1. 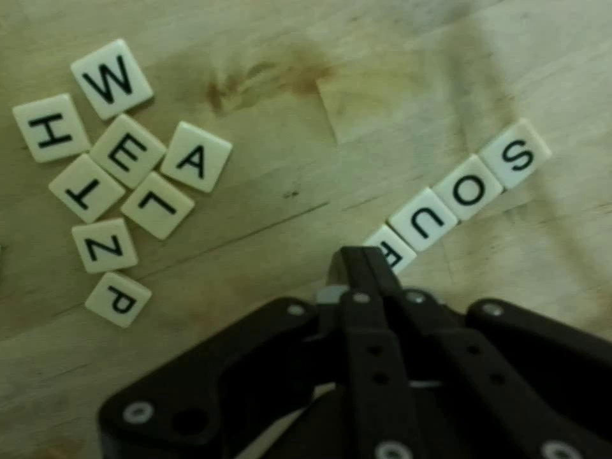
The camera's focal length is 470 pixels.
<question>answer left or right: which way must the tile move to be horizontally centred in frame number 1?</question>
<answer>right</answer>
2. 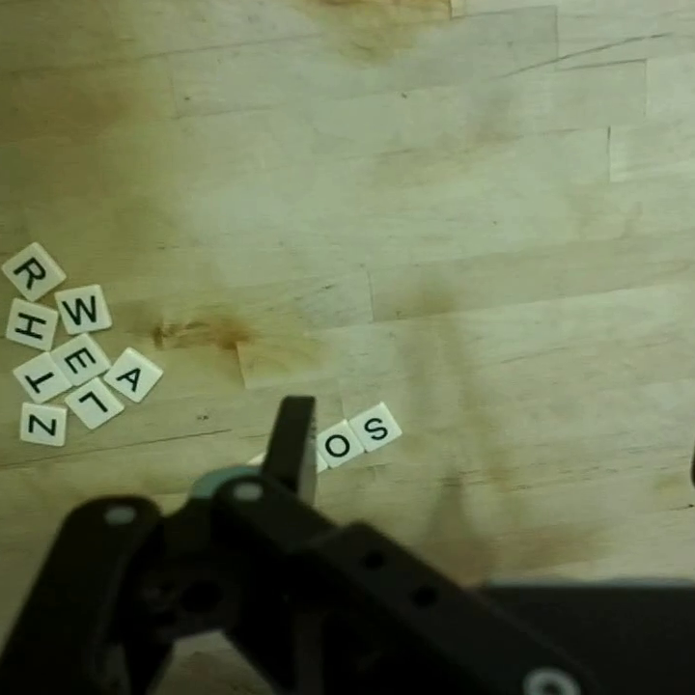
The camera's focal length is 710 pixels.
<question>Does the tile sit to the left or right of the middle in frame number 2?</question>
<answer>left</answer>
